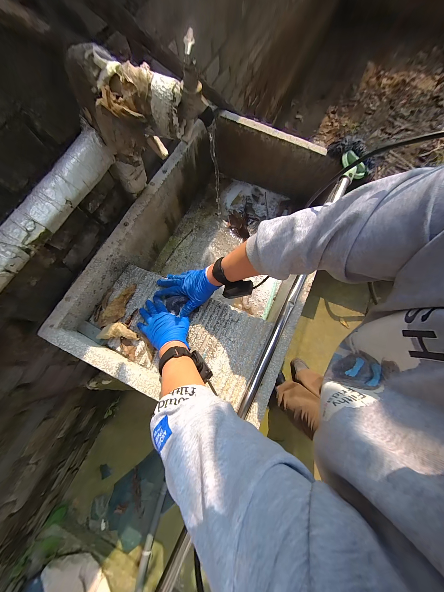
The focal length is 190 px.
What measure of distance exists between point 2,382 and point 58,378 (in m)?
0.171

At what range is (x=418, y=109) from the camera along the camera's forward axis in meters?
1.661

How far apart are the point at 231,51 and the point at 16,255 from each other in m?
1.093

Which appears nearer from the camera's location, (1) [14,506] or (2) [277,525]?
(2) [277,525]

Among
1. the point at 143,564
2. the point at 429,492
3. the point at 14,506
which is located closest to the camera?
the point at 429,492

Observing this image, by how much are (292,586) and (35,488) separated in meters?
1.147

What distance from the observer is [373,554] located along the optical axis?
0.096 metres

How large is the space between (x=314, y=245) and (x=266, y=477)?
25.4 cm

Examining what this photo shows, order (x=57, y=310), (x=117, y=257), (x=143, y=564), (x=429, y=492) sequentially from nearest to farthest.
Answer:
(x=429, y=492) < (x=57, y=310) < (x=117, y=257) < (x=143, y=564)

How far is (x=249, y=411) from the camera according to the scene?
411 mm

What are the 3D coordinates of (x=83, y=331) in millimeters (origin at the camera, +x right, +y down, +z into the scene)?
(-356, 91, 496)

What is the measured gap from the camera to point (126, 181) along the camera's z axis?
488 mm

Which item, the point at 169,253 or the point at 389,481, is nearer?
the point at 389,481

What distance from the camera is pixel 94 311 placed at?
0.516m

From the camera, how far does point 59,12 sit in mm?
305

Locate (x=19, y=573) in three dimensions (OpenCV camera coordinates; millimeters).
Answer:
(-846, 1157, 806)

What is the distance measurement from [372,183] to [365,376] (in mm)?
227

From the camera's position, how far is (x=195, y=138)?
2.023 ft

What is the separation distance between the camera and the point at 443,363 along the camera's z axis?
163 mm

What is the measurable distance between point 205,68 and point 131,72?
630mm

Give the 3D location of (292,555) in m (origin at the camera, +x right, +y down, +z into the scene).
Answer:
(0.039, 0.143, 0.107)

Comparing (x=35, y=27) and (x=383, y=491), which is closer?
(x=383, y=491)

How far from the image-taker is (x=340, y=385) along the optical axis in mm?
236
